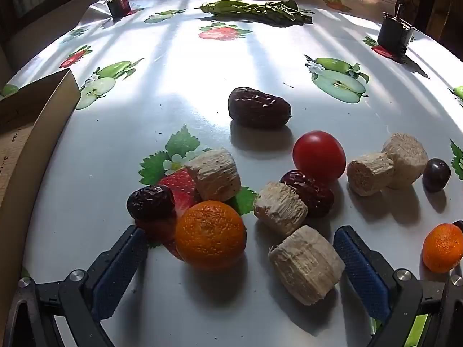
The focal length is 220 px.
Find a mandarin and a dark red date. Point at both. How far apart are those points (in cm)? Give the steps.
Mandarin: pixel (210, 232), depth ≈ 8.8 cm
Dark red date: pixel (316, 196), depth ≈ 10.5 cm
Difference across the image ≈ 5.2 cm
Depth difference = 10.5 - 8.8 = 1.7 cm
Straight-line distance = √(difference across the image² + depth difference²) = √(5.2² + 1.7²) = 5.5 cm
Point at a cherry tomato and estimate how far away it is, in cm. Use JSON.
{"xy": [318, 154], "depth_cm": 11.5}
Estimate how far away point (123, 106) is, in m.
0.18
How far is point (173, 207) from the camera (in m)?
0.12
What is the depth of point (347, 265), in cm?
8.9
